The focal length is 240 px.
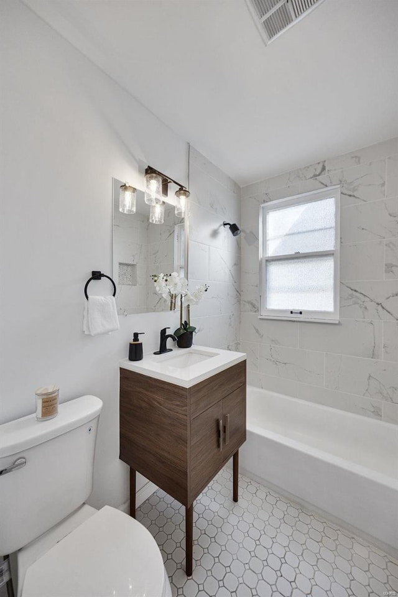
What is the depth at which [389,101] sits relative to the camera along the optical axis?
1488 millimetres

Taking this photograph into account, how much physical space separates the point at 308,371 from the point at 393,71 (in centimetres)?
211

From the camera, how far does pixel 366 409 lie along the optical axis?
6.29ft

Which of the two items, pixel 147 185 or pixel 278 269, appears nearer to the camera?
pixel 147 185

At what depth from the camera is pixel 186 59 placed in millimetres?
1223

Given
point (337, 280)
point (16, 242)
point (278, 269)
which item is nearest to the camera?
point (16, 242)

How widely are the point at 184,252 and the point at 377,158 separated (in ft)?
5.55

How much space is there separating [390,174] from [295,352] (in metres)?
1.62

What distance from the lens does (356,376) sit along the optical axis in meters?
1.96

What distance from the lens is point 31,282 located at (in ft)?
3.26

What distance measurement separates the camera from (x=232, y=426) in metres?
1.41

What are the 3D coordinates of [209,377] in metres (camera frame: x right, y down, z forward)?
(0.06, 0.40, 1.20)

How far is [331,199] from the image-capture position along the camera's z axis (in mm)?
2104

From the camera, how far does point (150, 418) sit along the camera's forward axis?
1192 millimetres

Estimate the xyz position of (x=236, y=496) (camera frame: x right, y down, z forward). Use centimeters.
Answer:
(25, 130, 155)

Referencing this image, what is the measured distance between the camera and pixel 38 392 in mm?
898

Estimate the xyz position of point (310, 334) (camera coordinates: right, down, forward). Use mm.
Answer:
(1021, 335, 2174)

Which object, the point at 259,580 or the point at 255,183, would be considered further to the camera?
the point at 255,183

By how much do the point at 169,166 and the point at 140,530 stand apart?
77.6 inches

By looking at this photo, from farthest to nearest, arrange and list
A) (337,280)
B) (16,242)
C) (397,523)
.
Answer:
(337,280) > (397,523) > (16,242)

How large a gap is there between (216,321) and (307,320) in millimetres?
836

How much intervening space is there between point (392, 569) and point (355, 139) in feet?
8.73

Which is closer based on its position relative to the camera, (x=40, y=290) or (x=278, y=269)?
(x=40, y=290)
